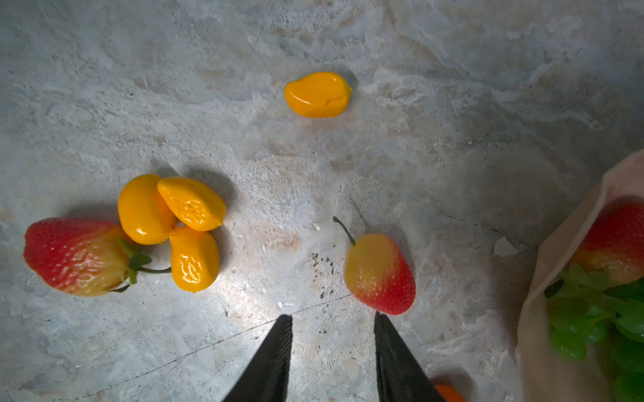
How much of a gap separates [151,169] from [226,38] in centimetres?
9.2

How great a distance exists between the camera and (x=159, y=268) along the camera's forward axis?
151mm

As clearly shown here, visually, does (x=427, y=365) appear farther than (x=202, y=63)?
Yes

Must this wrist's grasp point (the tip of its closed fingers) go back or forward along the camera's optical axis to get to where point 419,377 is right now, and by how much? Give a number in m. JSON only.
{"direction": "back", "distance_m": 0.027}

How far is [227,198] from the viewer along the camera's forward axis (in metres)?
0.15

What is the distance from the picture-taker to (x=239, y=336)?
0.16 meters

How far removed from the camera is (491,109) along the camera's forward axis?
16.3cm

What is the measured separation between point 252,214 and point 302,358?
0.343 feet

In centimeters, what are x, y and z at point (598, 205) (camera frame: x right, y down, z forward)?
(11.8, 0.3, 10.0)

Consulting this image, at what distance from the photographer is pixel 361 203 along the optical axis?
16.0 cm

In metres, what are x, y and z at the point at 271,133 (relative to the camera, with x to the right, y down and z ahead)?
(-0.040, -0.040, 0.151)

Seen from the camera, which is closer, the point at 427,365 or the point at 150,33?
the point at 150,33

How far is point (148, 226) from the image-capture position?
0.423 feet

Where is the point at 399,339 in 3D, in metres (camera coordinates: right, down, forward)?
(0.024, 0.047, 0.080)

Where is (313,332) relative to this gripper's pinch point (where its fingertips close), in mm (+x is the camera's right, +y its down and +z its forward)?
(-12, 41, 69)

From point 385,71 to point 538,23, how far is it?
4.60 inches

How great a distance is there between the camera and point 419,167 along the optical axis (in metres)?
0.16

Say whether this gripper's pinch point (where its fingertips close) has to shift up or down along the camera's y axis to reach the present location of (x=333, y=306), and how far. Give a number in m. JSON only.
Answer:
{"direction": "down", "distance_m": 0.023}

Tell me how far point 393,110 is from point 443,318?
14.9cm

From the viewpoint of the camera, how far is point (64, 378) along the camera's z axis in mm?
151

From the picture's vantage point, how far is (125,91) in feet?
0.46

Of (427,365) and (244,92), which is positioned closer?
(244,92)

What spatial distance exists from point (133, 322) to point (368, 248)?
164 millimetres

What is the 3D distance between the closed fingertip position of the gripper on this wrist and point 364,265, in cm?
4.7

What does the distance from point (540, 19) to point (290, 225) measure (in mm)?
224
